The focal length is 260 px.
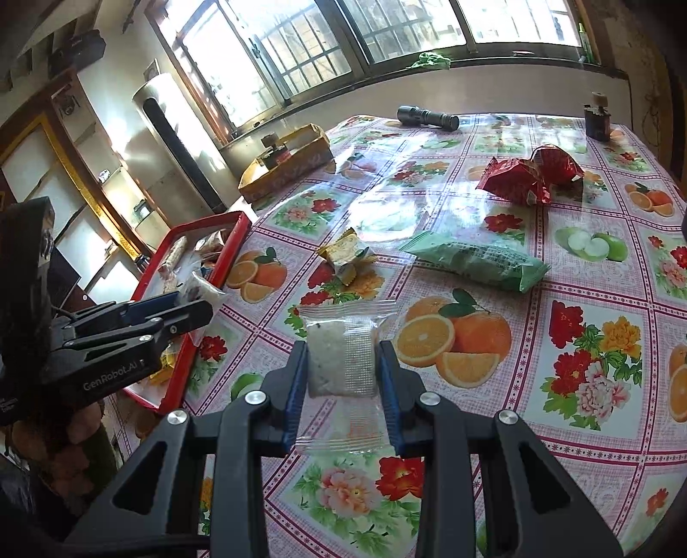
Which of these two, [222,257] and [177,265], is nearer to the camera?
[222,257]

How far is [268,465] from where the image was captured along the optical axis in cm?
16.4

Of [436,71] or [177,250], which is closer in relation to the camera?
[177,250]

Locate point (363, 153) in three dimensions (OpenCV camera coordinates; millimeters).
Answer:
(41, -236, 442)

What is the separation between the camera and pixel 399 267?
25.4 centimetres

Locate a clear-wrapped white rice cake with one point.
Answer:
(341, 359)

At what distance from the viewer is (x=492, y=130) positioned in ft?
1.266

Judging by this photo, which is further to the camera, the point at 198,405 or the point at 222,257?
the point at 222,257

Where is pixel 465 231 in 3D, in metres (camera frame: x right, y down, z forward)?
(0.128, -0.053, 0.248)

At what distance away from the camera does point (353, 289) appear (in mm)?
259

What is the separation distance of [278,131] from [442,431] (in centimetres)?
188.0

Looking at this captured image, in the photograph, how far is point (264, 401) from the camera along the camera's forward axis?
76mm

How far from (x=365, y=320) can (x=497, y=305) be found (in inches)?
5.04

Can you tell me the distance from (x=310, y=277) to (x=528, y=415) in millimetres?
253

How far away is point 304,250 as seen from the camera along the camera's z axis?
331mm

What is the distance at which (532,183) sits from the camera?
20.5 cm

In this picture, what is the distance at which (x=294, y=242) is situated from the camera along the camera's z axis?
34.3 centimetres

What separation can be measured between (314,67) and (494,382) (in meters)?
1.883
